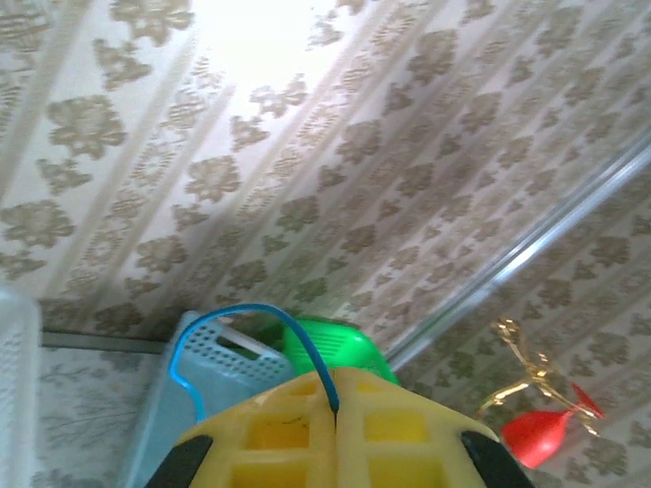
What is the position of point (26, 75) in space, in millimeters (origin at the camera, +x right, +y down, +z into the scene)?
(-258, -144, 335)

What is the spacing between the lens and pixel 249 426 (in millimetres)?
69

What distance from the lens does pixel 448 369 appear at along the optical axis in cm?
97.0

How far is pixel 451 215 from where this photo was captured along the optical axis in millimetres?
728

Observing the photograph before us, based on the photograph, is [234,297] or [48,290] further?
[234,297]

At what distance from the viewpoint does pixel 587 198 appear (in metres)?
0.829

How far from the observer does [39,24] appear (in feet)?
1.033

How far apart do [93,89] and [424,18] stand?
13.84 inches

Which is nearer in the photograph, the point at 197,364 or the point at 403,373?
the point at 197,364

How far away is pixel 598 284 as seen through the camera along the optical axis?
2.621ft

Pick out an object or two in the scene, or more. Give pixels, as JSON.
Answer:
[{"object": "blue cable", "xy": [236, 309]}]

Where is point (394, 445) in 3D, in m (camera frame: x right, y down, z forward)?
(0.010, 0.031, 0.061)

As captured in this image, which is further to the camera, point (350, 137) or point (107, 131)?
point (350, 137)

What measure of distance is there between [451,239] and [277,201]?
0.402 m

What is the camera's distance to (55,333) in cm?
53.4

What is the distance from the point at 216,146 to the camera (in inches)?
17.74

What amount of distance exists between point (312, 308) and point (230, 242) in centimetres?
26.5

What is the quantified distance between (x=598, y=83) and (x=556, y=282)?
41.0cm
